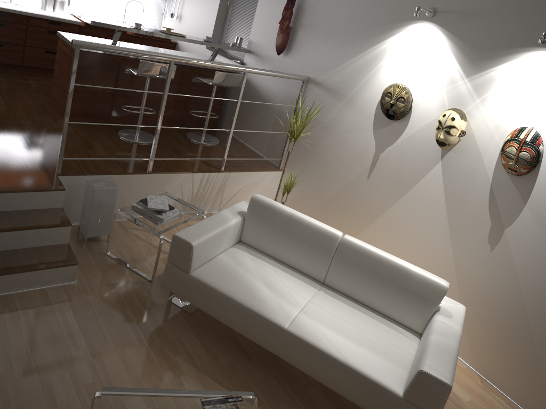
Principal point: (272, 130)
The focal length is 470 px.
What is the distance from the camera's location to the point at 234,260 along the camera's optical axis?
3.18 meters

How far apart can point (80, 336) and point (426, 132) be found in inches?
111

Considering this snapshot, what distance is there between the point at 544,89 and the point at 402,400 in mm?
2113

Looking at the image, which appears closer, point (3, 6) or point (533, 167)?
point (533, 167)

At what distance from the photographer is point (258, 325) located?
2733mm

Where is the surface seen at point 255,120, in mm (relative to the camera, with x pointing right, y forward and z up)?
(-209, 5468, 115)

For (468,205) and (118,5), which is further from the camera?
(118,5)

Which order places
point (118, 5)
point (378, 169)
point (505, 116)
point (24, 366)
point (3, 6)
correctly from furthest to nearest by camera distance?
point (118, 5), point (3, 6), point (378, 169), point (505, 116), point (24, 366)

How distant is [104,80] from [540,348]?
173 inches

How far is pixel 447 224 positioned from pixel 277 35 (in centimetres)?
265

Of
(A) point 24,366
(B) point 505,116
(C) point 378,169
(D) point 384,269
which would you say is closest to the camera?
(A) point 24,366

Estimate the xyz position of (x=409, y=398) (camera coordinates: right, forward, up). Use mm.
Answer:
(693, 2374, -1368)

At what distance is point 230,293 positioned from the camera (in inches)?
112

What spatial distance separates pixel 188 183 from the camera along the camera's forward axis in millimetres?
4369

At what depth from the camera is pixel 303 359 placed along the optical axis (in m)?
2.62

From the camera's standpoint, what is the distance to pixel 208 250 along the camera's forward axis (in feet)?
10.1

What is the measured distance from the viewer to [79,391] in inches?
93.5

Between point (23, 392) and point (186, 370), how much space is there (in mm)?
833

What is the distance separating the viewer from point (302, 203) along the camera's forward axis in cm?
479

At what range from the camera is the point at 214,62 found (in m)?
4.08

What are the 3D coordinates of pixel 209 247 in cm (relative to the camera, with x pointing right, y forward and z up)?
(-42, 308, -78)

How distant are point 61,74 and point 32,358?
10.4 feet

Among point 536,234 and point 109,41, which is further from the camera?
point 109,41
